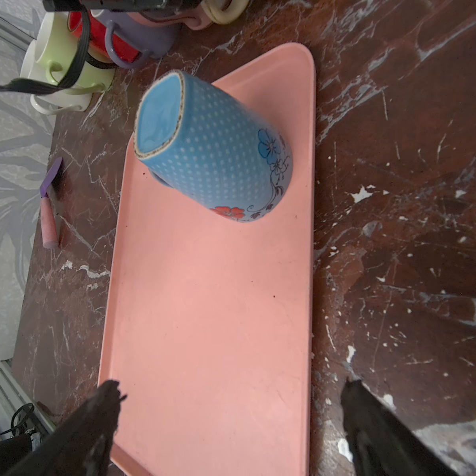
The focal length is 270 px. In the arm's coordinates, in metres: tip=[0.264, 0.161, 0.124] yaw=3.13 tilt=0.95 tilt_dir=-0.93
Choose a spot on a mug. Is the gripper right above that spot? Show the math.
Mug: at (212, 151)
Going straight down, the gripper lands at: (334, 352)
Gap right in the picture ≈ -0.034 m
Gap up in the picture ≈ 0.115 m
Picture right, in the arm's axes = (cos(yaw), sin(yaw)) = (cos(3.13), sin(3.13)) = (-1.000, 0.012)
Picture up, in the arm's axes = (-sin(yaw), cos(yaw)) = (-0.012, -1.000)
Move = gap right × picture right + gap up × picture up = -0.034 × (-1.000, 0.012) + 0.115 × (-0.012, -1.000) = (0.033, -0.115) m
New position = tip + move = (0.264, 0.161) + (0.033, -0.115) = (0.297, 0.046) m
Distance to move = √(0.033² + (-0.115)²) = 0.120 m
Lined up (within 0.02 m)? 0.120 ≥ 0.02, so no
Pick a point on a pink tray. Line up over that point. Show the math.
Pink tray: at (206, 342)
Going straight down, the gripper lands at: (334, 352)
Gap right in the picture ≈ -0.115 m
Gap up in the picture ≈ -0.001 m
Picture right, in the arm's axes = (cos(yaw), sin(yaw)) = (cos(3.13), sin(3.13)) = (-1.000, 0.012)
Picture up, in the arm's axes = (-sin(yaw), cos(yaw)) = (-0.012, -1.000)
Move = gap right × picture right + gap up × picture up = -0.115 × (-1.000, 0.012) + (-0.001) × (-0.012, -1.000) = (0.115, 0.000) m
New position = tip + move = (0.264, 0.161) + (0.115, 0.000) = (0.379, 0.161) m
Distance to move = √(0.115² + 0.000²) = 0.115 m
Lined up before moving (within 0.02 m)? 0.115 ≥ 0.02, so no
